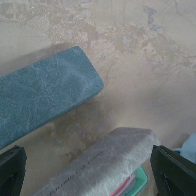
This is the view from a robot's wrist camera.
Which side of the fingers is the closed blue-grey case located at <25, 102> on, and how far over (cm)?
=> Left 6.6 centimetres
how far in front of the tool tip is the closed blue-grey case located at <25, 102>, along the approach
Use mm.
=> About 75 millimetres
